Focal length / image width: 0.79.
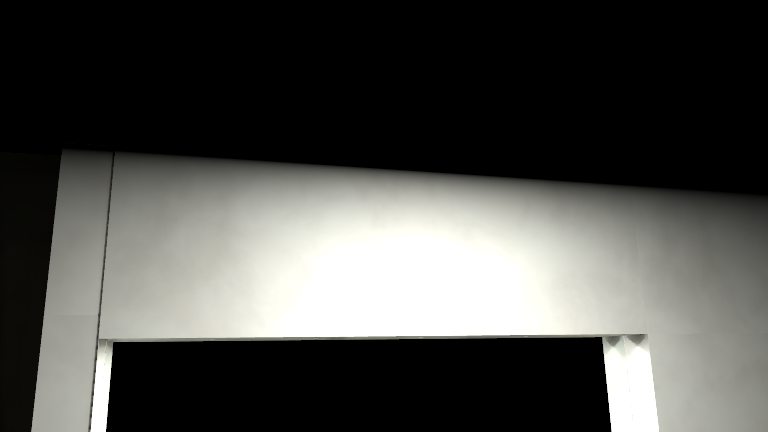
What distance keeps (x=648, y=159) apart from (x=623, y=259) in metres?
0.385

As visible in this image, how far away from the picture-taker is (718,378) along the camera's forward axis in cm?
198.9

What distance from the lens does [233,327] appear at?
1617 mm

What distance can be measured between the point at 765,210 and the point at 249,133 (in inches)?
72.51

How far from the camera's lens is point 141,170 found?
164.6 cm

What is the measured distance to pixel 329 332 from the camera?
168.3 centimetres

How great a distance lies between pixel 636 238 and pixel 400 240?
82.5 cm

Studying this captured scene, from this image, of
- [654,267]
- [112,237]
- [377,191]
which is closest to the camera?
[112,237]

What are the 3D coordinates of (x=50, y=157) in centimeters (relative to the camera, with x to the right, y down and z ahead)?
(-109.3, -19.2, 199.3)

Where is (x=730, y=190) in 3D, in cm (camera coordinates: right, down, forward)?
(124.4, -9.2, 218.3)

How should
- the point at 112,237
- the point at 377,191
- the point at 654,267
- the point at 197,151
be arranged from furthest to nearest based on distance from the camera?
the point at 654,267
the point at 377,191
the point at 197,151
the point at 112,237

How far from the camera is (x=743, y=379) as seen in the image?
6.607 feet

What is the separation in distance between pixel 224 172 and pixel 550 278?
1.040m

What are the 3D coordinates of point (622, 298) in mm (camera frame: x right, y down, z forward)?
(769, 266, 1960)

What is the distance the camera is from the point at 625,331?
6.349 ft

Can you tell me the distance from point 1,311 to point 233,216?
82.1cm

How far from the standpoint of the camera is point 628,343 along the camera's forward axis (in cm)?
204.3

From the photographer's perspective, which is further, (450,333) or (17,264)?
(17,264)

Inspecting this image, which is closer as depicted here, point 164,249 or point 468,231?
point 164,249

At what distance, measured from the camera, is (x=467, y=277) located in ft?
6.008

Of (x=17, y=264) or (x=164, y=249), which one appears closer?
(x=164, y=249)

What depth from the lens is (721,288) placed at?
2.074m

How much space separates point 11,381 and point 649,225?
2.077 meters
